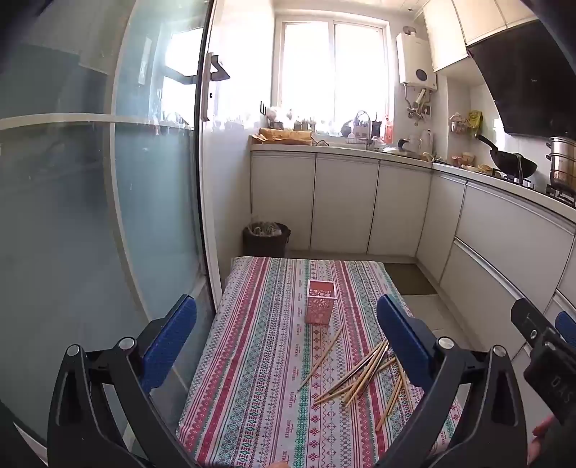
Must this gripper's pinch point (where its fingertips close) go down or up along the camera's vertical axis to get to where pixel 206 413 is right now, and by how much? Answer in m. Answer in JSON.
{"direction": "down", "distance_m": 0.308}

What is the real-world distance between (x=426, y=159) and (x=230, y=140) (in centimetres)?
134.7

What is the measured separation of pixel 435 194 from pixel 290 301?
118.9 centimetres

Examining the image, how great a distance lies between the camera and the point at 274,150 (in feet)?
4.22

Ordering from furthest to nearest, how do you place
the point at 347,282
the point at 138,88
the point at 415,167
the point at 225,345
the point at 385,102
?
1. the point at 385,102
2. the point at 415,167
3. the point at 347,282
4. the point at 225,345
5. the point at 138,88

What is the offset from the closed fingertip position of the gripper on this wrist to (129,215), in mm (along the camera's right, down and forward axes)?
(-207, -62, 106)

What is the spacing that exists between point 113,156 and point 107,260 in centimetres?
12.1

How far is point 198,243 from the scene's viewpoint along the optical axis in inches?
19.93

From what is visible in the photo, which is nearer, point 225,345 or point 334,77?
point 225,345

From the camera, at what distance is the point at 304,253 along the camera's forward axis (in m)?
1.53

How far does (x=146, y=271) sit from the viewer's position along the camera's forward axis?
0.939ft

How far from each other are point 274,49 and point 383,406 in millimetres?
2439

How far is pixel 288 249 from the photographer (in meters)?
1.53

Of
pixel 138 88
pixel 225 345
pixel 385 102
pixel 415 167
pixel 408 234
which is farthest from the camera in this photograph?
pixel 385 102

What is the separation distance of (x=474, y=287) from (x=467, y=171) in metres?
0.58

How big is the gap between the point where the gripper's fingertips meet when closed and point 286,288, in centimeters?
61.3

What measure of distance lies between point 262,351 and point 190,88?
24.20 inches

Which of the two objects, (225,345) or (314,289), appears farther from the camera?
(314,289)

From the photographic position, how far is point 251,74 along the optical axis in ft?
3.52

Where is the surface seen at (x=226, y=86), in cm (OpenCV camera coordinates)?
(-26.0, -63.4, 76.4)

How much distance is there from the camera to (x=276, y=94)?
171.6 centimetres

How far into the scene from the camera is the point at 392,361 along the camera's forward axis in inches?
17.23

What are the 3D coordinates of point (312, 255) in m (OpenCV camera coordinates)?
(0.167, 0.133, 1.533)

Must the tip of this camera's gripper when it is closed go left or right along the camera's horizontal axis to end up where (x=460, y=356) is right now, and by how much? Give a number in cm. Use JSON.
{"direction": "right", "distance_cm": 5.9}

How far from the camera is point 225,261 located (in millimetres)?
1010

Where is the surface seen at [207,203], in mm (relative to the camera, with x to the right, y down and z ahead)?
(-198, -81, 521)

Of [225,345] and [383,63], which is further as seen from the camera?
[383,63]
